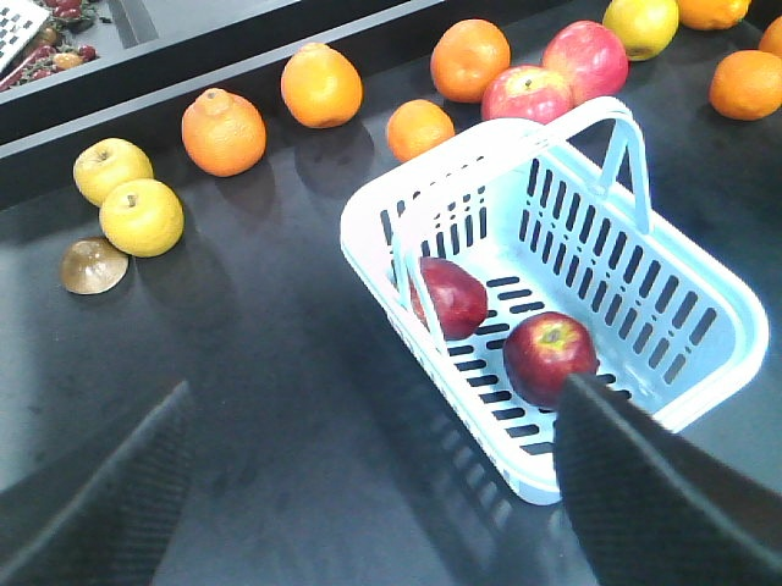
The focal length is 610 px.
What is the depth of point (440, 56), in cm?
70.0
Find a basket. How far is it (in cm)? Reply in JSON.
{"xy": [504, 200], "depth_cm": 55.8}
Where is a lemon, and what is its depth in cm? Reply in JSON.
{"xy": [644, 25], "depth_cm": 69.0}
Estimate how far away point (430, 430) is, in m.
0.52
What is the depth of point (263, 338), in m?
0.59
